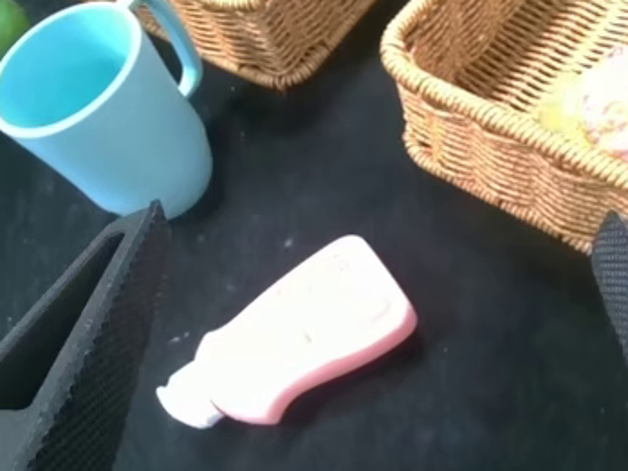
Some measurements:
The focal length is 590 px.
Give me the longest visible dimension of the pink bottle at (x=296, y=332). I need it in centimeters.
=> Roughly 11.2 cm
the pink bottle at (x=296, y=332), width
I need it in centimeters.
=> Roughly 4.7 cm
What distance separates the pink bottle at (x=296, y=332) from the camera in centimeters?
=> Roughly 25.0 cm
